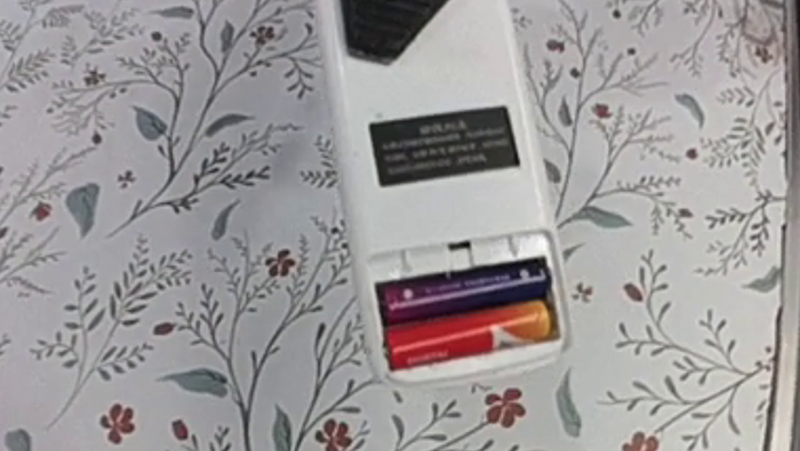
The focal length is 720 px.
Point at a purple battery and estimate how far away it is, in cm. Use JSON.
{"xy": [438, 296], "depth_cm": 17.6}
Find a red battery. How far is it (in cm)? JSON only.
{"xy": [472, 334], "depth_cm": 17.7}
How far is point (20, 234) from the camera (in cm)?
31.8
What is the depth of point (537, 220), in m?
0.18
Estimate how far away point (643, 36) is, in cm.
43.8
